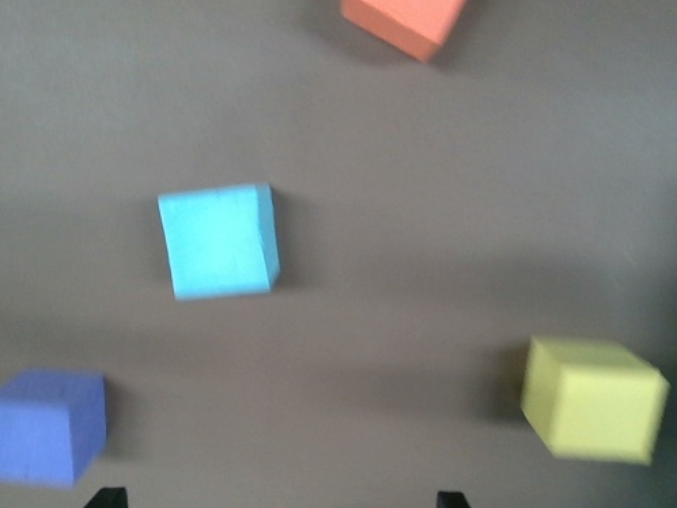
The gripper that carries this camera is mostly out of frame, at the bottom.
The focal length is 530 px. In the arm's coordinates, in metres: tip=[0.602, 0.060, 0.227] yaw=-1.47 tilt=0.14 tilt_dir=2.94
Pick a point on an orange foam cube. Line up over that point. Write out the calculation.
Orange foam cube: pixel (413, 16)
Spot straight below the gripper: (316, 314)
Offset right in the image ≈ 0.058 m
Offset up in the image ≈ 0.184 m
Image right, in the arm's axes = (cos(yaw), sin(yaw)) = (cos(-1.47), sin(-1.47)) = (0.101, -0.995)
Image up, in the arm's axes = (-sin(yaw), cos(yaw)) = (0.995, 0.101)
Move = offset right × image right + offset up × image up = 0.058 × (0.101, -0.995) + 0.184 × (0.995, 0.101) = (0.189, -0.039) m
Target = tip + move = (0.602, 0.060) + (0.189, -0.039) = (0.791, 0.021) m
Distance to move = √(0.189² + (-0.039)²) = 0.193 m
Lined up to begin with (within 0.02 m)? 0.193 ≥ 0.02, so no
